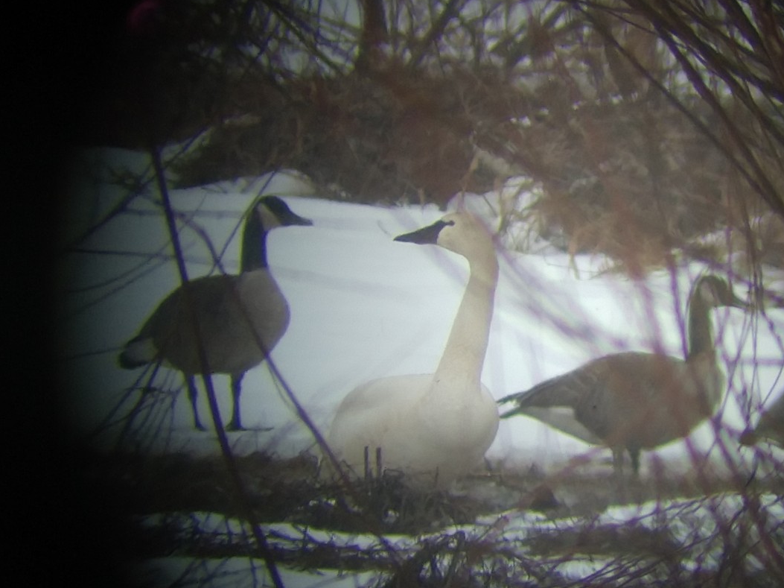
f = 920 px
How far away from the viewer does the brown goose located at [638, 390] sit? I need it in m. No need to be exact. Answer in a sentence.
The brown goose located at [638, 390] appears at a camera distance of 2.32 m.
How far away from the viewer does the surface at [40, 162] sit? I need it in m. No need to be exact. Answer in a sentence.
The surface at [40, 162] appears at a camera distance of 2.45 m.
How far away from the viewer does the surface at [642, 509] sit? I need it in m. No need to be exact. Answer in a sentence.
The surface at [642, 509] appears at a camera distance of 2.26 m.
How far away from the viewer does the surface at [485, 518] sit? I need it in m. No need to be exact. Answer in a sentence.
The surface at [485, 518] appears at a camera distance of 2.22 m.
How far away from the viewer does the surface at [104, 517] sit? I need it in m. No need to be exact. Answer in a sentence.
The surface at [104, 517] appears at a camera distance of 2.24 m.
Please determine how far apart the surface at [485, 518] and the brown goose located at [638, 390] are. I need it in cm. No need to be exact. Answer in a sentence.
The distance from the surface at [485, 518] to the brown goose located at [638, 390] is 51 cm.
